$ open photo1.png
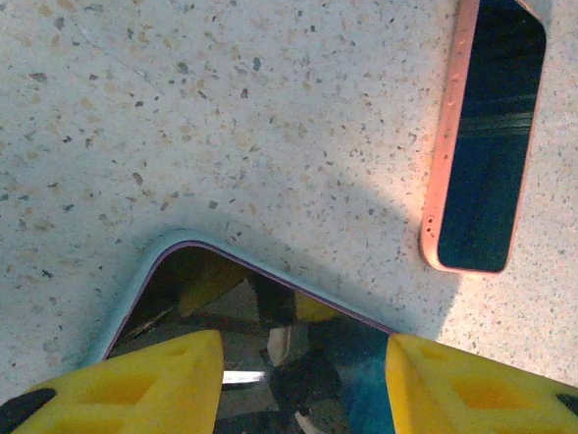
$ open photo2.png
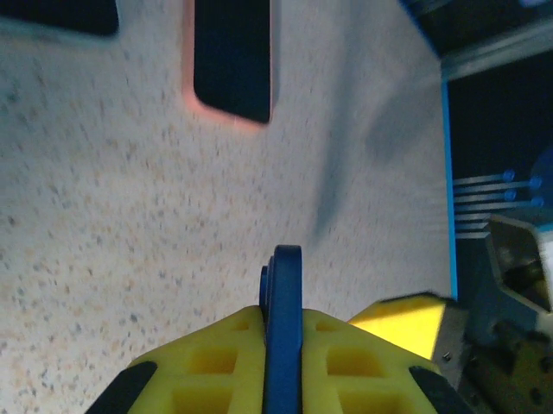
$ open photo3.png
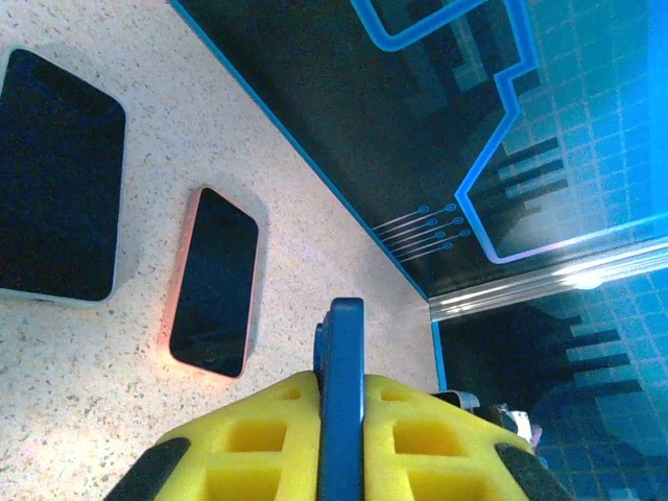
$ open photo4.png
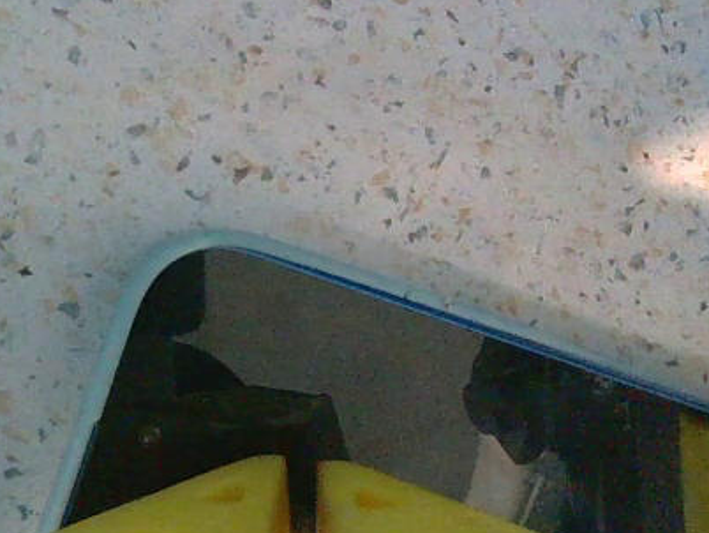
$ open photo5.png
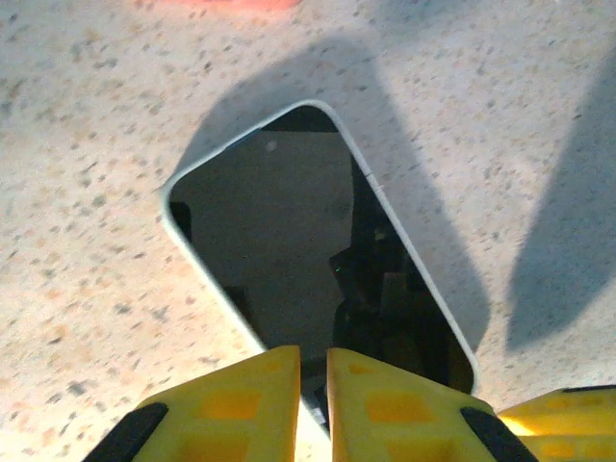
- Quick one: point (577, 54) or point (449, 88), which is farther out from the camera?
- Point (577, 54)
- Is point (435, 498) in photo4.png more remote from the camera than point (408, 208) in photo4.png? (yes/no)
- No
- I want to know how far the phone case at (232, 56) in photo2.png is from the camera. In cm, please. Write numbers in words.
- Twenty-three centimetres
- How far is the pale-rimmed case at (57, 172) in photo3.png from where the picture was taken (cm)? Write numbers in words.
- Twenty-three centimetres
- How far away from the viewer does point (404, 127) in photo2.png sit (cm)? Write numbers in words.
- Forty-nine centimetres
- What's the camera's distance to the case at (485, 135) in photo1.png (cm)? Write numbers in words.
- Nineteen centimetres
